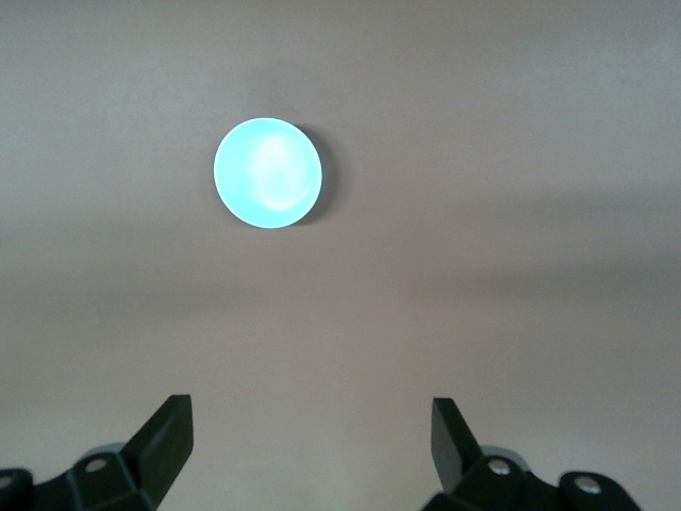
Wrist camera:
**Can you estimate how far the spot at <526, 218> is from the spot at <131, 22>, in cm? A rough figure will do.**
51 centimeters

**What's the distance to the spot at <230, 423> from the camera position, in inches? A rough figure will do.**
24 inches

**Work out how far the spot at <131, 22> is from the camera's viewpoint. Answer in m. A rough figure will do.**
0.46 meters

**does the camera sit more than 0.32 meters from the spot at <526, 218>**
Yes

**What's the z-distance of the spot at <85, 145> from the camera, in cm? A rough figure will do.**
51 centimeters

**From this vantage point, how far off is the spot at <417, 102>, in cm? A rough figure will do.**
46 centimeters

